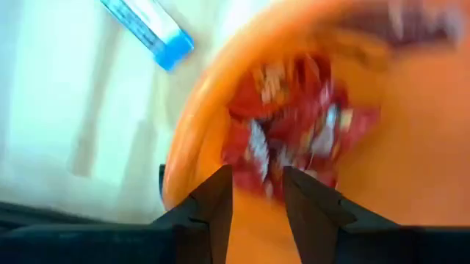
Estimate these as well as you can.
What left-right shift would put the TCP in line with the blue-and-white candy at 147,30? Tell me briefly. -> Maybe 7.7 centimetres left.
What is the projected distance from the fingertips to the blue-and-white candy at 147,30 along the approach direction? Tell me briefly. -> Approximately 9.6 centimetres.
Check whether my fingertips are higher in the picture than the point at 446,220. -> Yes.
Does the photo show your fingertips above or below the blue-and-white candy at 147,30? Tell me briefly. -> In the photo, the fingertips are below the blue-and-white candy at 147,30.
